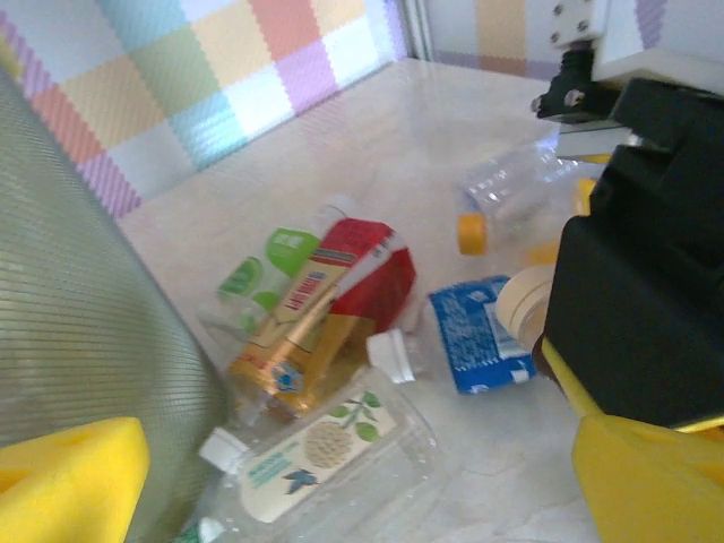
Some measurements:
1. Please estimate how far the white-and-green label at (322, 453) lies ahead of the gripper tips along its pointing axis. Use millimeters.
About 79 mm along the axis.
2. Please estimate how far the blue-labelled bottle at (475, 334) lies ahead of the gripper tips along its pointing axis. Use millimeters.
About 121 mm along the axis.
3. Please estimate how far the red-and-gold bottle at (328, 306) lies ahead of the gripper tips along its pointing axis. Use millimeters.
About 164 mm along the axis.
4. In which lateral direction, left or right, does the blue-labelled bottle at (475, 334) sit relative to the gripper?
Confirmed: right.
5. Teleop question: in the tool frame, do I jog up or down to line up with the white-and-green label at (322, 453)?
The gripper should go down.
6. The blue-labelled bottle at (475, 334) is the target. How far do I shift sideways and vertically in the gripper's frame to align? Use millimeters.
Go 61 mm to the right and 55 mm down.
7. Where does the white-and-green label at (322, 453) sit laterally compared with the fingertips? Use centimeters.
About 1.6 cm to the left.
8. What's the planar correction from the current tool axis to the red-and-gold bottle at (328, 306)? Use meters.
In gripper coordinates, pointing the fingers straight at the red-and-gold bottle at (328, 306) calls for a shift of 0.017 m to the left and 0.063 m down.
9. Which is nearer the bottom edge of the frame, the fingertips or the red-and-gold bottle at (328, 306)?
The fingertips are closer to the bottom edge than the red-and-gold bottle at (328, 306).
